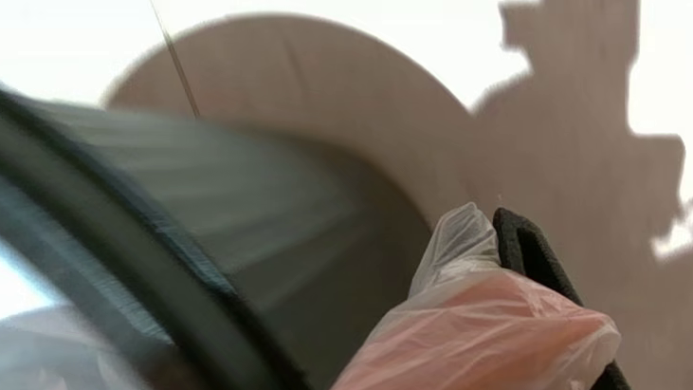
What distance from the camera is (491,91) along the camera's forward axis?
0.297 metres

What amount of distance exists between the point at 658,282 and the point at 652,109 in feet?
0.281

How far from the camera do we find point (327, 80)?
323 mm

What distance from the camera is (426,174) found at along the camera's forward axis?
315mm

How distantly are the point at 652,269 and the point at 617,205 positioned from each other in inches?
1.47

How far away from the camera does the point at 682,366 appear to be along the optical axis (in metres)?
0.289

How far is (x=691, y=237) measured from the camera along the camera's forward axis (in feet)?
0.910

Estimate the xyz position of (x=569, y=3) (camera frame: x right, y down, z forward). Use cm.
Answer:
(10.3, -8.8, 27.9)

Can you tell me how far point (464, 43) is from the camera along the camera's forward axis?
0.297m

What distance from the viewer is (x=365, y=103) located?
1.046ft

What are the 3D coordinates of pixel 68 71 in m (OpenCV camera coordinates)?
(-0.148, -0.065, 0.366)

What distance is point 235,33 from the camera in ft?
1.093

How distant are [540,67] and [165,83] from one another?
197 mm

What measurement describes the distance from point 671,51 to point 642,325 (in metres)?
0.135

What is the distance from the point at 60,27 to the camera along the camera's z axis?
36.4 centimetres

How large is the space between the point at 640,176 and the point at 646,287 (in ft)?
0.187

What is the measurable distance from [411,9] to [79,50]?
0.184 metres

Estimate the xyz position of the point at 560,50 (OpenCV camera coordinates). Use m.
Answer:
(0.101, -0.068, 0.283)
